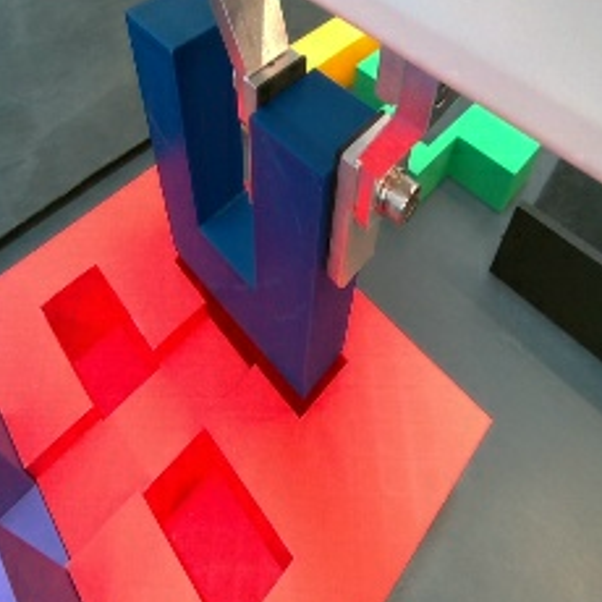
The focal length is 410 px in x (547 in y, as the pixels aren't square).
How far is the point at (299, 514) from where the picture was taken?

171 mm.

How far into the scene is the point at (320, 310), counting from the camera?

158 mm.

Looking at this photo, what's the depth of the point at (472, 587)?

208 mm.

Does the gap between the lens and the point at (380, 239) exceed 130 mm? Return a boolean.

True

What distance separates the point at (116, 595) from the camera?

154 mm.

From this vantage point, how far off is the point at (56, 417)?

188 mm.

